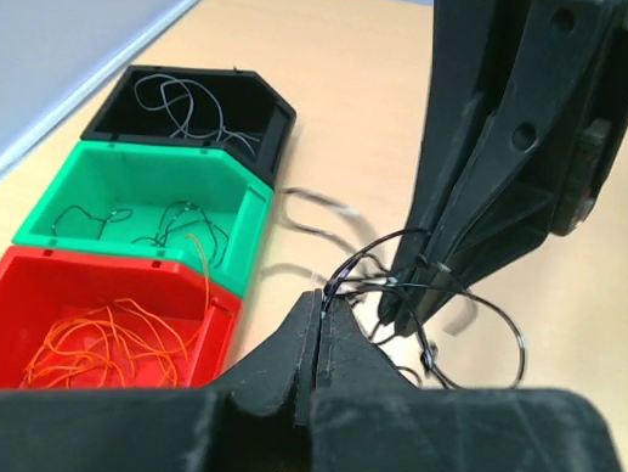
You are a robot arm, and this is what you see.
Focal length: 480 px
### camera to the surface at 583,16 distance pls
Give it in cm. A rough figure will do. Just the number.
13

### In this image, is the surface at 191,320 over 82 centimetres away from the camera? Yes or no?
No

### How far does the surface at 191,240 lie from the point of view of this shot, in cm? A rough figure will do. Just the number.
47

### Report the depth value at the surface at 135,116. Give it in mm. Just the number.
524

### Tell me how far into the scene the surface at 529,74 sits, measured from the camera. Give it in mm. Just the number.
142

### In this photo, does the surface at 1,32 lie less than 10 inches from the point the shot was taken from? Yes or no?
No

